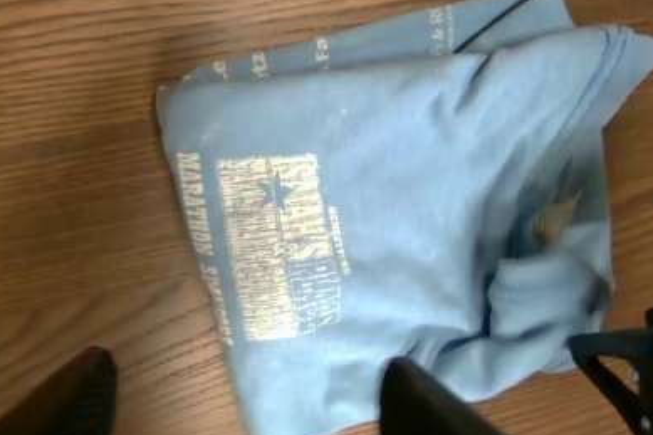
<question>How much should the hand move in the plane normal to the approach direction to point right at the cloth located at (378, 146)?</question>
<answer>right by 61 millimetres / down by 28 millimetres</answer>
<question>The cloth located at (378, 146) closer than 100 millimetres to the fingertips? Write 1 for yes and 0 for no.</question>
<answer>0</answer>
